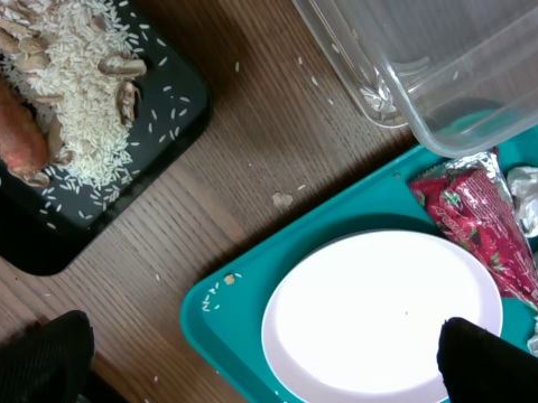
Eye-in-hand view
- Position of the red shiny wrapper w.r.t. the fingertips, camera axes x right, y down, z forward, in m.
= (0.135, -0.027, 0.142)
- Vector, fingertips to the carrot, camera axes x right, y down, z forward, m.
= (-0.154, -0.074, 0.126)
